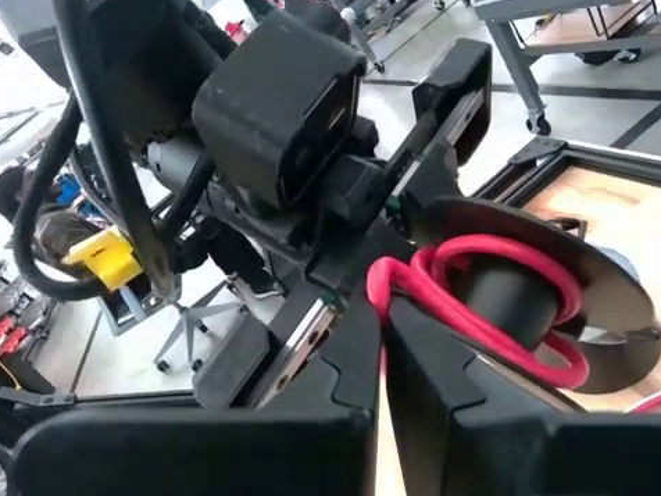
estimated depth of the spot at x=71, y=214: 2141 mm
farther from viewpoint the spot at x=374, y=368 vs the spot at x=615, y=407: the spot at x=615, y=407
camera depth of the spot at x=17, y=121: 4248 mm
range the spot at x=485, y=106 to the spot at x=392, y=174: 71 mm
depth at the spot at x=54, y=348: 3999 mm
